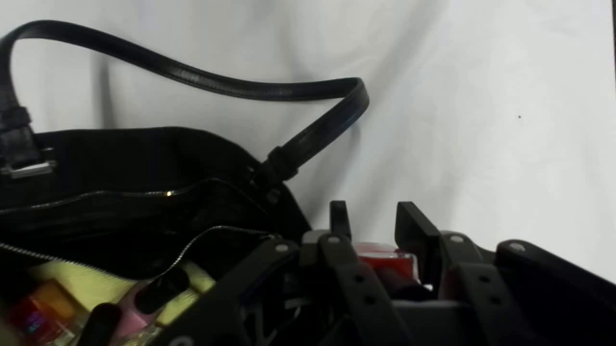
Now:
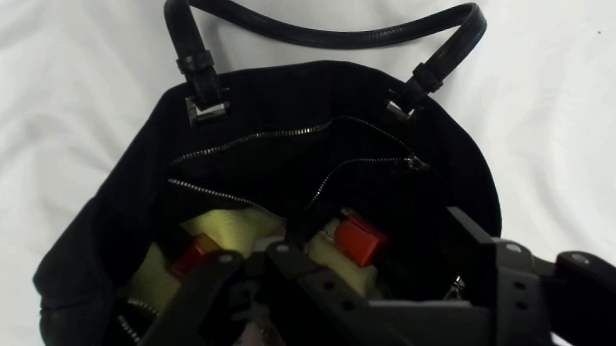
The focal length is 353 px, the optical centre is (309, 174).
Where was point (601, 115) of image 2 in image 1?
[508, 201]
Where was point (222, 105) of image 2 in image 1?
[46, 164]
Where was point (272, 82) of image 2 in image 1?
[109, 145]
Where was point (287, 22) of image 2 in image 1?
[189, 62]
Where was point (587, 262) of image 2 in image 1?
on the gripper
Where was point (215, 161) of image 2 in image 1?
[45, 216]
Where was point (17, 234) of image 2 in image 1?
out of view
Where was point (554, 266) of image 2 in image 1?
on the gripper
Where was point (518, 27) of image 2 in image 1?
[435, 100]
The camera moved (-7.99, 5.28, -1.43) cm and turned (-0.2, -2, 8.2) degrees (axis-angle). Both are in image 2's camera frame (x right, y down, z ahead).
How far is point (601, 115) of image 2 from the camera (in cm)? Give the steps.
Match in image 1: (508, 201)
Lens distortion: small
With the camera's turn undone = (508, 201) rotated by (0.2, 2, -8.2) degrees = (526, 170)
Disparity in x = 526 - 601 = -75 px
Pixels from centre = 526 - 309 = 217 px
Depth = (focal length * move right - pixels from centre * move ahead) / disparity = (353 * (-7.99) - 217 * (-1.43)) / (-75) = (-2820.47 - (-310.31)) / (-75) = -2510.16 / (-75) = 33.5 cm
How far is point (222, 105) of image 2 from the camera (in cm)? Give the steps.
Match in image 1: (46, 164)
Lens distortion: small
With the camera's turn undone = (46, 164) rotated by (0.2, 2, -8.2) degrees = (66, 199)
Disparity in x = 66 - 222 = -156 px
Pixels from centre = 66 - 309 = -243 px
Depth = (focal length * move right - pixels from centre * move ahead) / disparity = (353 * (-7.99) - (-243) * (-1.43)) / (-156) = (-2820.47 - 347.49) / (-156) = -3167.96 / (-156) = 20.3 cm
